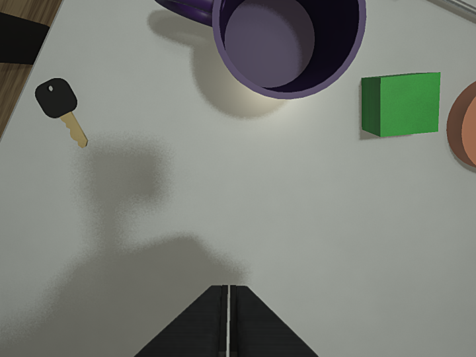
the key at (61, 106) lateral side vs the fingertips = left
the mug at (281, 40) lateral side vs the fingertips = right
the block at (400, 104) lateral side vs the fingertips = right
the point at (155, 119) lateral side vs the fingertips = left
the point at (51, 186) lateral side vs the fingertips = left
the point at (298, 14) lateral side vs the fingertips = right
